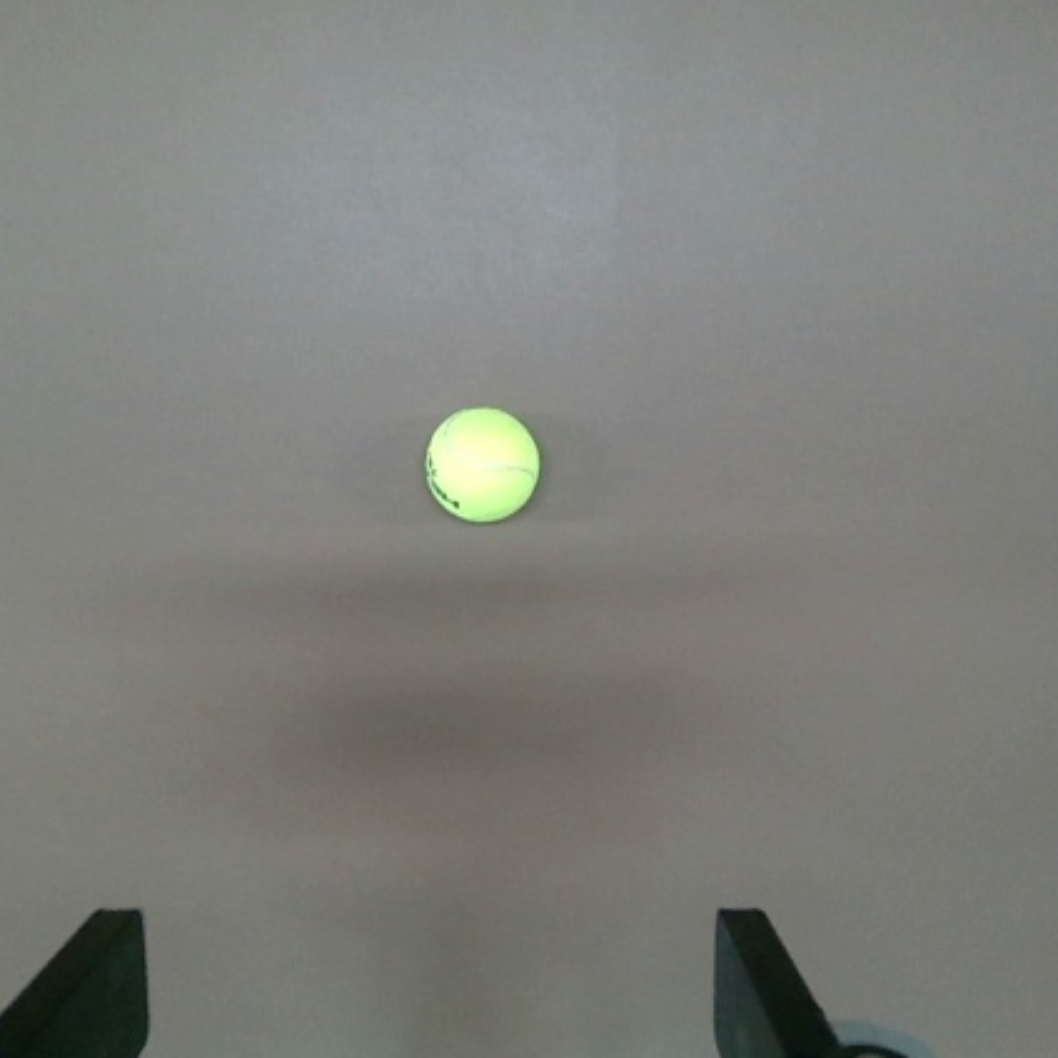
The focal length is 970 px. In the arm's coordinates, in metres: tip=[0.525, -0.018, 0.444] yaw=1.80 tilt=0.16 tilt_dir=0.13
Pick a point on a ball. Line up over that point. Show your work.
Ball: at (480, 462)
Where the gripper would land: (485, 499)
Offset right in the image ≈ -0.002 m
Offset up in the image ≈ 0.022 m
Image right, in the arm's axes = (cos(yaw), sin(yaw)) = (cos(1.80), sin(1.80)) = (-0.227, 0.974)
Image up, in the arm's axes = (-sin(yaw), cos(yaw)) = (-0.974, -0.227)
Move = offset right × image right + offset up × image up = -0.002 × (-0.227, 0.974) + 0.022 × (-0.974, -0.227) = (-0.021, -0.007) m
New position = tip + move = (0.525, -0.018) + (-0.021, -0.007) = (0.504, -0.025) m
Length of the move = √((-0.021)² + (-0.007)²) = 0.022 m
Lined up already (within 0.02 m)? 0.022 ≥ 0.02, so no
